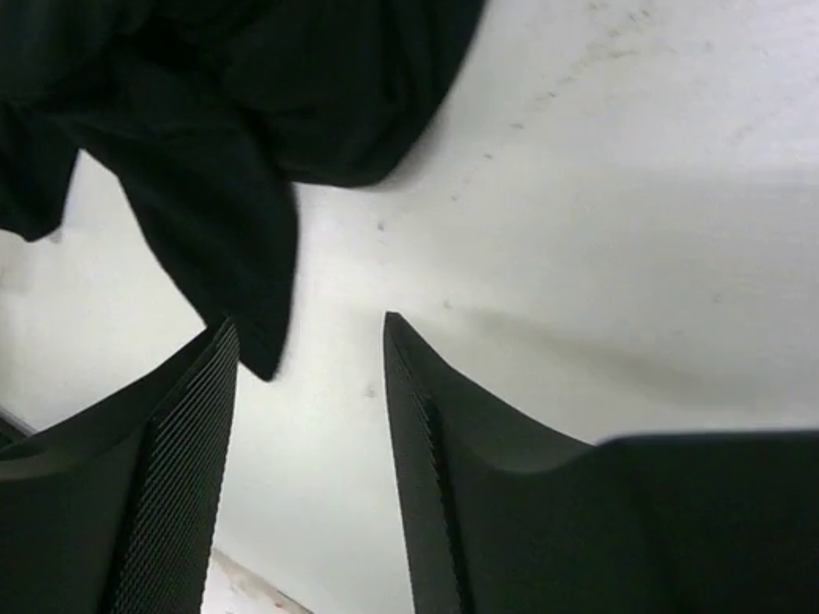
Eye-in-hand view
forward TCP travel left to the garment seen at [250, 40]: 113 mm
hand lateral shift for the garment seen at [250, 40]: left 22 mm
